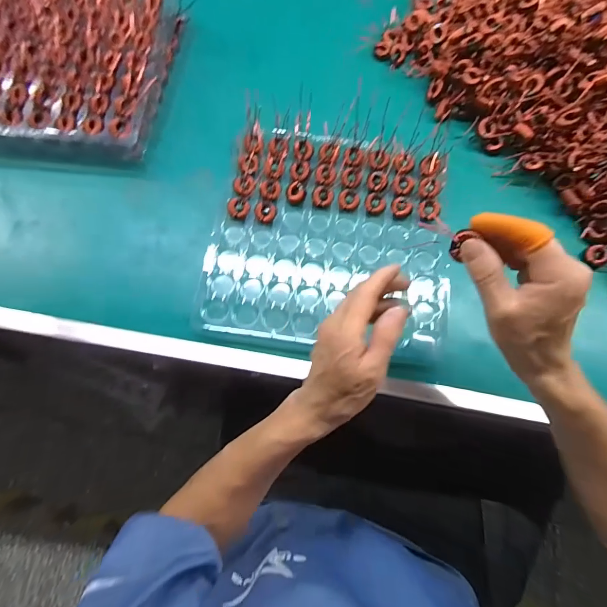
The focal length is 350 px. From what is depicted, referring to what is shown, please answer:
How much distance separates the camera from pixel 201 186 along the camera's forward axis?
479 millimetres

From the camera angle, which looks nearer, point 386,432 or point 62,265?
point 62,265

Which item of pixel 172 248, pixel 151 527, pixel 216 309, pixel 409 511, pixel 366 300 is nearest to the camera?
pixel 366 300

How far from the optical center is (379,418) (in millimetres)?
613

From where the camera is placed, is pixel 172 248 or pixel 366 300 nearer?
pixel 366 300

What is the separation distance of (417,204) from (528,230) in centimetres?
21.9

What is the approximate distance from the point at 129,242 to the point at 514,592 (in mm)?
665

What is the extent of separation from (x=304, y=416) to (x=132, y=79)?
45.6 cm

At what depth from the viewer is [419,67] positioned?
1.727 ft

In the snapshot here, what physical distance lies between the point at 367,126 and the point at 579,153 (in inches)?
10.27

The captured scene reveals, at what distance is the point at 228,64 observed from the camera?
1.653ft

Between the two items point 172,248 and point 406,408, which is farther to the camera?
point 406,408

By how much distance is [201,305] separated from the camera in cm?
39.5

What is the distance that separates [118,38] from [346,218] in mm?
388

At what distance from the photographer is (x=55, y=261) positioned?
426mm

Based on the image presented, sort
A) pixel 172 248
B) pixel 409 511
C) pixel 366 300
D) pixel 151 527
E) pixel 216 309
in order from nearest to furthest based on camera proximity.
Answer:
1. pixel 366 300
2. pixel 151 527
3. pixel 216 309
4. pixel 172 248
5. pixel 409 511

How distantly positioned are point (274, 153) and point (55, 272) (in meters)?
0.309

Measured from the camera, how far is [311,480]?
1.950ft

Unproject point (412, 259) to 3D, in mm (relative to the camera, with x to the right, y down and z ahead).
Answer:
(134, -55, 433)

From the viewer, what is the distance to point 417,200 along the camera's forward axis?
452 mm

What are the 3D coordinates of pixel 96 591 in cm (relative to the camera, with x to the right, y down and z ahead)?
(-16.1, 22.4, 27.4)

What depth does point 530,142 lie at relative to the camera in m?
0.466

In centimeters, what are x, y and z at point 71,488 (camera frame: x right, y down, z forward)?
(-61.8, 49.2, 93.6)
